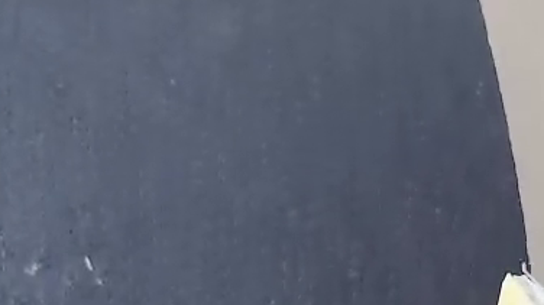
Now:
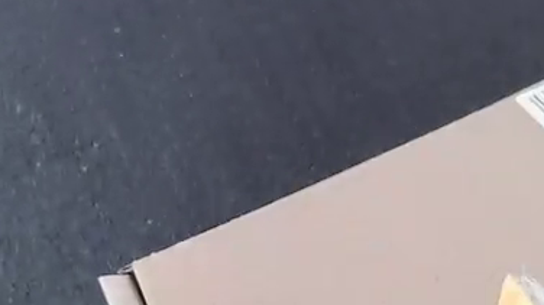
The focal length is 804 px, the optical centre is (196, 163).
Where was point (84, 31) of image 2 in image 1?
[409, 178]
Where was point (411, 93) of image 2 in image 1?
out of view
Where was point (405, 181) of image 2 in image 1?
out of view
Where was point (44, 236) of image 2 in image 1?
out of view
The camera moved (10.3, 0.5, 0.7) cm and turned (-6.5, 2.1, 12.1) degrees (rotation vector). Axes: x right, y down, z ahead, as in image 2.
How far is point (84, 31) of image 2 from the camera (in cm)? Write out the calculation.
Same point in image 1: (409, 178)
Lens distortion: too large to triangulate
Depth by eye ≈ 27.9 cm
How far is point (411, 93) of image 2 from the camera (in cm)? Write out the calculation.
Same point in image 1: out of view, so can't triangulate
Depth by eye ≈ 26.8 cm
